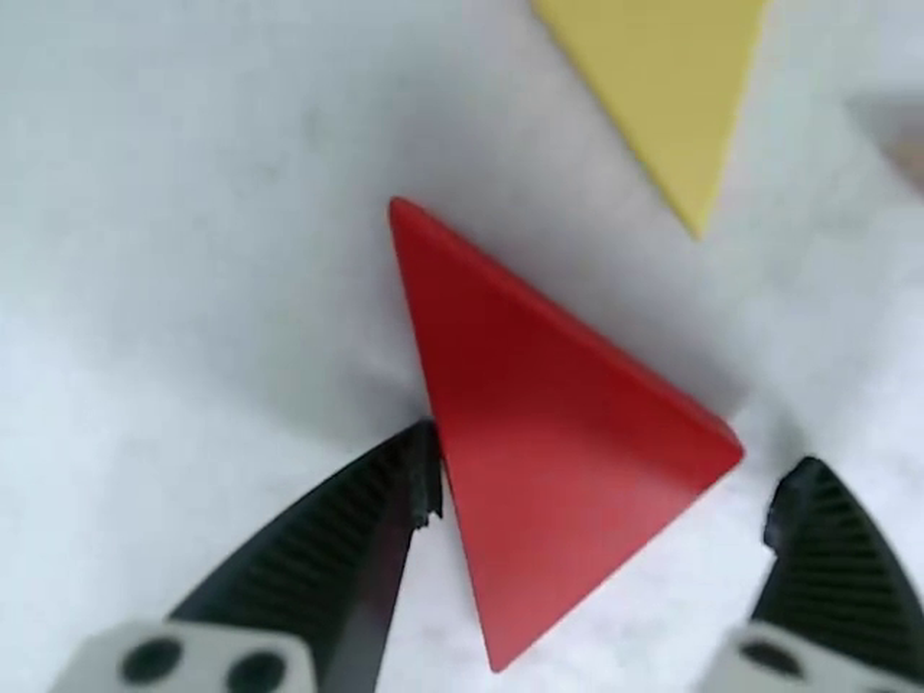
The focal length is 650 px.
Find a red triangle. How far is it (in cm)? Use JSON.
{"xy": [555, 446], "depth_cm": 12.4}
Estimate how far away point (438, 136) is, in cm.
11.0
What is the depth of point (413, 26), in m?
0.103
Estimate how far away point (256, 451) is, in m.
0.140
